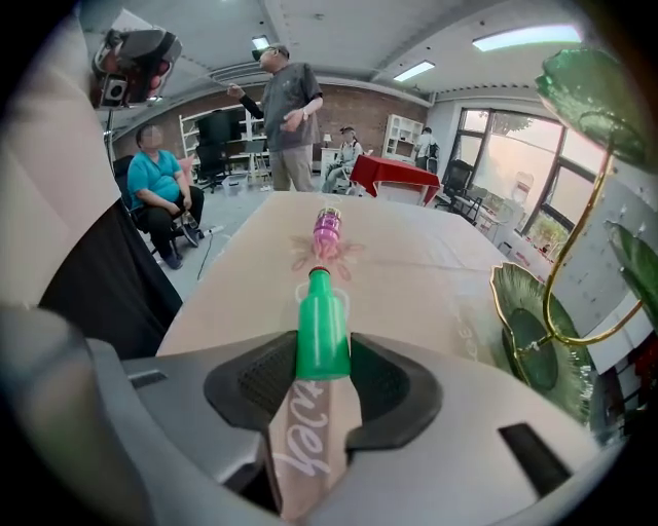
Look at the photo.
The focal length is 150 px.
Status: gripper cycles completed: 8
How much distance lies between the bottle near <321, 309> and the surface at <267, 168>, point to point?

3.92 meters

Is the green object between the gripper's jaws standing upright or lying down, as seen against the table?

It seems to be lying down, with its narrow end pointing away from the gripper.

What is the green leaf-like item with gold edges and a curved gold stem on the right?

It looks like a tiered decorative tray or stand with leaf-shaped dishes.

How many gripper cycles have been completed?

8 cycles

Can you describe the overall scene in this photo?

A gripper is over a table with a pale cloth in a bright indoor room. Several people are in the background, some sitting and some standing, near chairs, shelves and a table with a red cloth. Large windows let in light on the right.

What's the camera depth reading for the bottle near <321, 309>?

0.10 meters

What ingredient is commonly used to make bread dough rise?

Yeast

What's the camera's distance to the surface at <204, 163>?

2.64 meters

